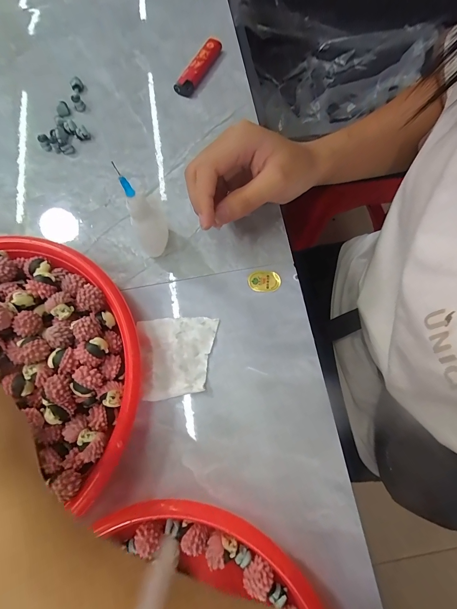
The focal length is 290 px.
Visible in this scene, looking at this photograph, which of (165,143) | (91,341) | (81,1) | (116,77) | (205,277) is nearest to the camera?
(91,341)

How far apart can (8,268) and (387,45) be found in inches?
32.60

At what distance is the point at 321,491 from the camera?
21.4cm

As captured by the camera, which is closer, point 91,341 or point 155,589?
point 155,589

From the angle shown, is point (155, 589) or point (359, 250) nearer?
point (155, 589)

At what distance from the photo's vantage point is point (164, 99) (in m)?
0.33

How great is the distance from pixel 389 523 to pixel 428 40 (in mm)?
872

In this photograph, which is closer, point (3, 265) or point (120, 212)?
point (3, 265)

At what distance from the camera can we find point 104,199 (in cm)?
28.9

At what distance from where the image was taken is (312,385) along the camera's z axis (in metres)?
0.23

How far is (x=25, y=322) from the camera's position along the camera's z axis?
21.7 centimetres

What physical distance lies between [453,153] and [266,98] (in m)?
0.52

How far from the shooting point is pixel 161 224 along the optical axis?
0.909ft

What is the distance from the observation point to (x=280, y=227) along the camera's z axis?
0.902 feet

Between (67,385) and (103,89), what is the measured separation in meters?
0.32

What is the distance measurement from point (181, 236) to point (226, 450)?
0.19m

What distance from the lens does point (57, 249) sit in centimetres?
24.2

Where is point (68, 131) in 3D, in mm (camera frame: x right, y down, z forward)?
(-168, -181, 308)

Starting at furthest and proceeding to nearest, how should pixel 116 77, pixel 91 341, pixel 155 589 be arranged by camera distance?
pixel 116 77
pixel 91 341
pixel 155 589

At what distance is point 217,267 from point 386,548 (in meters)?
0.39

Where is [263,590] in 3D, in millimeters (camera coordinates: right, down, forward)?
(21, 175, 179)

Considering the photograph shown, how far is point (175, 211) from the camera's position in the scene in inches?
11.08

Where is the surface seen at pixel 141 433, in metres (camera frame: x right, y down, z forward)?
(-0.068, 0.101, 0.230)
